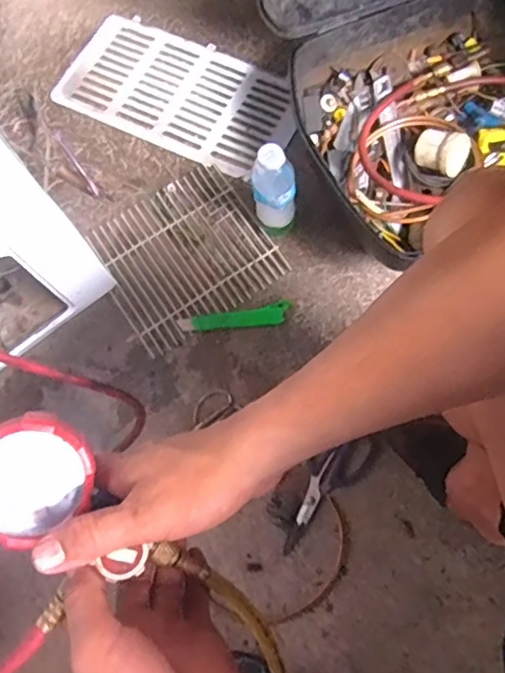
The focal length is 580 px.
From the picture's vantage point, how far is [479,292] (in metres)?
0.26

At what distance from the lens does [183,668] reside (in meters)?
0.33

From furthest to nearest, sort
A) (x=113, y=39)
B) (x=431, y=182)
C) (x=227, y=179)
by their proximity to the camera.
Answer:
1. (x=113, y=39)
2. (x=227, y=179)
3. (x=431, y=182)

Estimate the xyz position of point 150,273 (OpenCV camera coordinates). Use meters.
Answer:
(-0.147, -0.092, 0.843)

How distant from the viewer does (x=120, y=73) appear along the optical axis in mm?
961

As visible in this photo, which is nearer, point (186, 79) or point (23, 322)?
point (23, 322)

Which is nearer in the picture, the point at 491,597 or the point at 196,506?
the point at 196,506

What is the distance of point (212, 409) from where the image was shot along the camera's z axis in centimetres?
79.3

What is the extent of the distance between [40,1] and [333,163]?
2.128 ft

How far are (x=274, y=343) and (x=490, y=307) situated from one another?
0.56 metres

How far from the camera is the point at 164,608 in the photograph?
15.10 inches

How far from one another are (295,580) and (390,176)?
21.91 inches

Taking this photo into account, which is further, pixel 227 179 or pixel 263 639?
pixel 227 179

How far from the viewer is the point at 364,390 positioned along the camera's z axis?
0.30 m

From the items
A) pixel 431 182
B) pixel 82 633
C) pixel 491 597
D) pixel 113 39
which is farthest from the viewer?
pixel 113 39

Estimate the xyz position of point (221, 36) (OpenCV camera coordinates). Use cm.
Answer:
(-5.3, -52.2, 98.2)

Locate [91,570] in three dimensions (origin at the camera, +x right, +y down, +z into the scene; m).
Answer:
(-0.091, 0.132, 0.343)

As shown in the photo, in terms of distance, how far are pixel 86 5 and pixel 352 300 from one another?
2.370 feet

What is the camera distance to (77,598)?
12.89 inches

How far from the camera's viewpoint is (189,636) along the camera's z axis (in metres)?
0.36

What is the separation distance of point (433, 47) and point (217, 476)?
0.83m

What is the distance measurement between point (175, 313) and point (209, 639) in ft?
1.72

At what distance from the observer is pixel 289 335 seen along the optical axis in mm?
815
